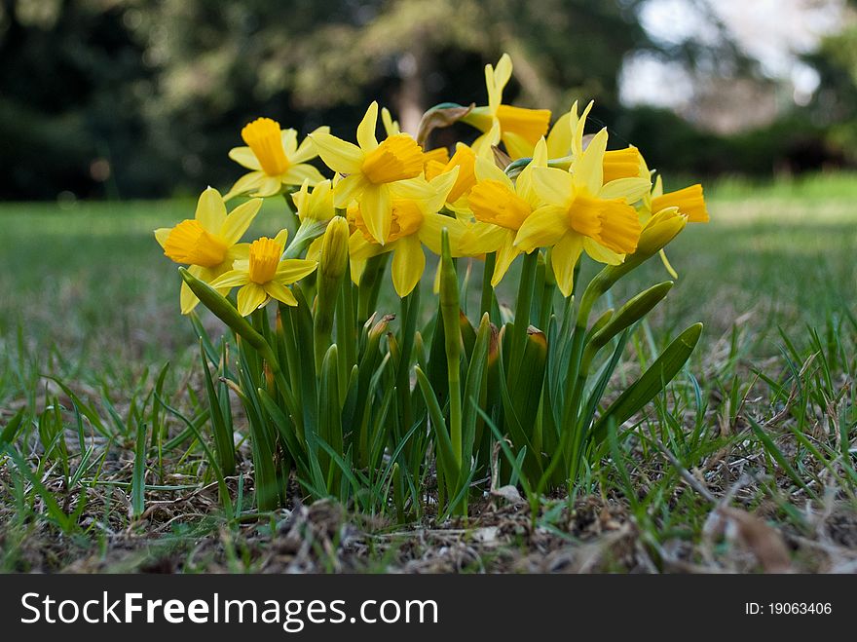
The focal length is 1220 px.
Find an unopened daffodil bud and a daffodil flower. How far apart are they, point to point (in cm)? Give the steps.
Unopened daffodil bud: at (330, 283), depth ≈ 55.2 cm
Daffodil flower: at (583, 213), depth ≈ 53.0 cm
Offset across the image ≈ 11.5 cm
Depth offset = 55.2 − 53.0 = 2.2 cm
Total distance = √(offset across the image² + depth offset²) = √(11.5² + 2.2²) = 11.7 cm
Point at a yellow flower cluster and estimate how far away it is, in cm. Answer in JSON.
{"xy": [432, 199], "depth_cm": 55.2}
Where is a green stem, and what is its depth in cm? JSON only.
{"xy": [452, 345], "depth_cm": 55.0}
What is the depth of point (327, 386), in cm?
57.2
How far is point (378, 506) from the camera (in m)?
0.598
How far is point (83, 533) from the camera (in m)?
0.572
